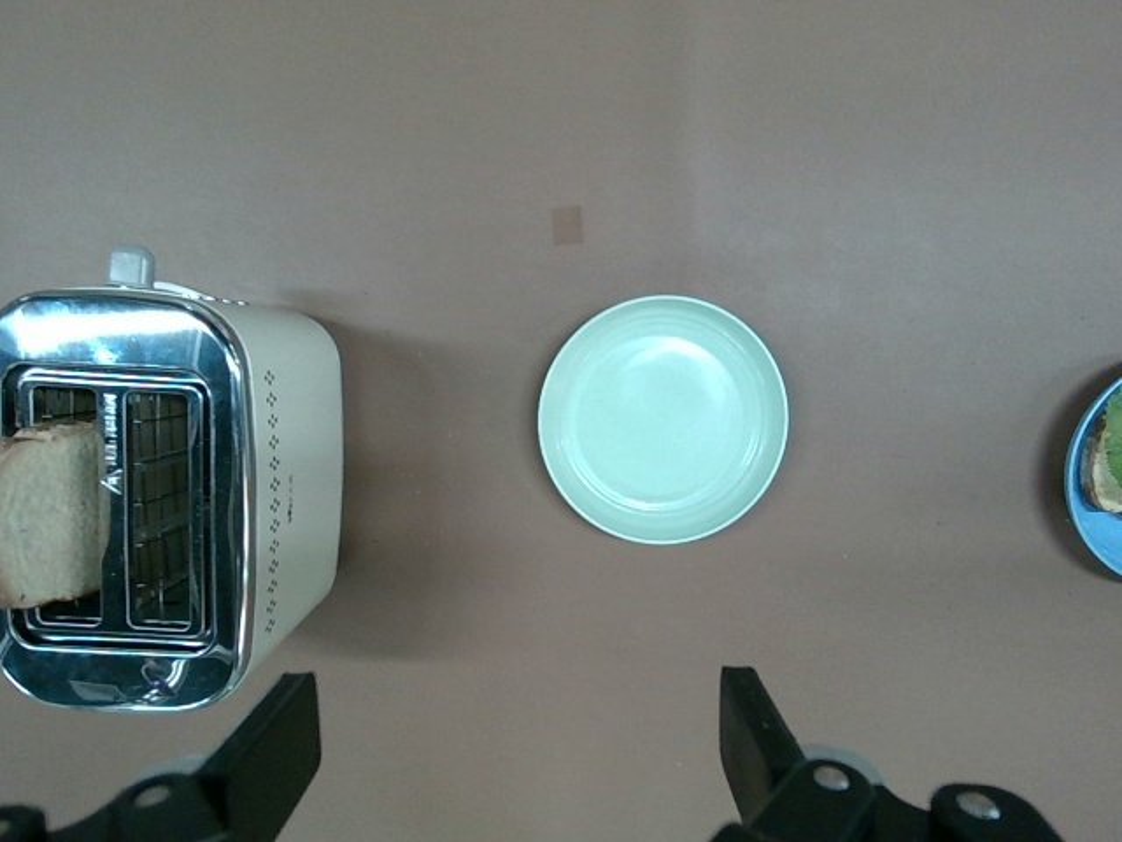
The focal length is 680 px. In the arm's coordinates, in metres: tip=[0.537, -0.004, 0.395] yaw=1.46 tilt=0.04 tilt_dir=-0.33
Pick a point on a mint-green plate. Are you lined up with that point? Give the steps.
Mint-green plate: at (663, 395)
Spot straight below the gripper: (558, 445)
Gap right in the image ≈ 0.086 m
Gap up in the image ≈ 0.038 m
Image right, in the arm's axes = (cos(yaw), sin(yaw)) = (cos(1.46), sin(1.46)) = (0.111, 0.994)
Image up, in the arm's axes = (-sin(yaw), cos(yaw)) = (-0.994, 0.111)
Move = gap right × image right + gap up × image up = 0.086 × (0.111, 0.994) + 0.038 × (-0.994, 0.111) = (-0.028, 0.090) m
Goal = tip + move = (0.537, -0.004) + (-0.028, 0.090) = (0.509, 0.086) m
Length of the move = √((-0.028)² + 0.090²) = 0.094 m
Lined up (within 0.02 m)? 0.094 ≥ 0.02, so no
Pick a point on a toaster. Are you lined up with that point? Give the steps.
Toaster: at (213, 395)
Spot straight below the gripper: (558, 445)
Gap right in the image ≈ -0.188 m
Gap up in the image ≈ 0.057 m
Image right, in the arm's axes = (cos(yaw), sin(yaw)) = (cos(1.46), sin(1.46)) = (0.111, 0.994)
Image up, in the arm's axes = (-sin(yaw), cos(yaw)) = (-0.994, 0.111)
Move = gap right × image right + gap up × image up = -0.188 × (0.111, 0.994) + 0.057 × (-0.994, 0.111) = (-0.078, -0.181) m
Goal = tip + move = (0.537, -0.004) + (-0.078, -0.181) = (0.459, -0.185) m
Length of the move = √((-0.078)² + (-0.181)²) = 0.197 m
Lined up (within 0.02 m)? 0.197 ≥ 0.02, so no
